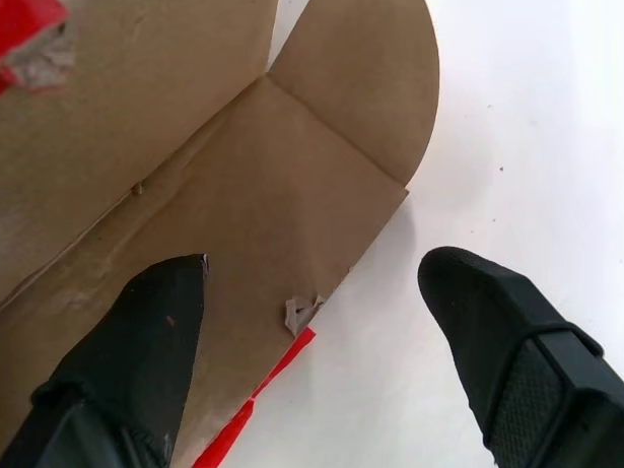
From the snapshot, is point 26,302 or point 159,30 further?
point 26,302

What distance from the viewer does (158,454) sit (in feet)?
0.21

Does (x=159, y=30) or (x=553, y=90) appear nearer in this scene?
(x=159, y=30)

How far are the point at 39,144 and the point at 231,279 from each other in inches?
2.26

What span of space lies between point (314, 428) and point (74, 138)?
0.308 ft

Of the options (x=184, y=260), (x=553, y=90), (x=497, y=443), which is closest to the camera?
(x=497, y=443)

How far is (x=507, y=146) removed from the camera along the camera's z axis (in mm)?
146

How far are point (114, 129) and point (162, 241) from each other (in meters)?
0.04

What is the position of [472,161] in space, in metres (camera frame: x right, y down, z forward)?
(0.057, -0.026, 0.143)

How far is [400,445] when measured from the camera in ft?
0.38

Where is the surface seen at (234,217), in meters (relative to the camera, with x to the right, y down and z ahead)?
(-0.023, -0.005, 0.117)

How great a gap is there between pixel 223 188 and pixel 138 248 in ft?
0.10

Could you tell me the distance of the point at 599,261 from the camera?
0.462 ft

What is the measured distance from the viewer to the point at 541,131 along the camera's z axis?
0.15 m

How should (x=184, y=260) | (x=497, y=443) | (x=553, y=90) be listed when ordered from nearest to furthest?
(x=497, y=443)
(x=184, y=260)
(x=553, y=90)

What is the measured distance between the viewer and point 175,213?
0.12 m

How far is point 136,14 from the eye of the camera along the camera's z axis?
2.50 inches

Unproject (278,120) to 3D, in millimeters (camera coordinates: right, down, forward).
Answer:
(-11, -38, 132)

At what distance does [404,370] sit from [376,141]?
0.07 meters

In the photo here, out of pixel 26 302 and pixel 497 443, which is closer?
pixel 497 443

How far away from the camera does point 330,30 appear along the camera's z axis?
0.12 metres

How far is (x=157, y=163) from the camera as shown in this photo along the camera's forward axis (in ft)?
0.36

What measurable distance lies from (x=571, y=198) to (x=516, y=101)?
42 millimetres
